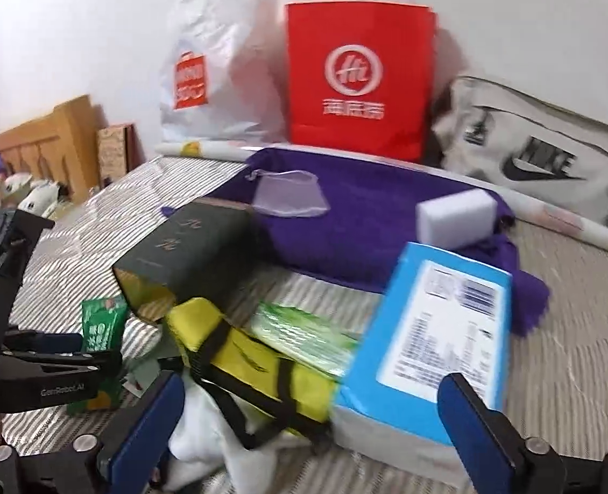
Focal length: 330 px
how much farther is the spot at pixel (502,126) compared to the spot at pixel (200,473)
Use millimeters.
242mm
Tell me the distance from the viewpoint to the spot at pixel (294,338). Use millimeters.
204mm
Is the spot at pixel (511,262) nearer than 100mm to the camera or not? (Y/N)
N
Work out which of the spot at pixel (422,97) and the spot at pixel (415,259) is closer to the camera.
the spot at pixel (415,259)
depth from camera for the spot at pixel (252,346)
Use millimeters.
204mm
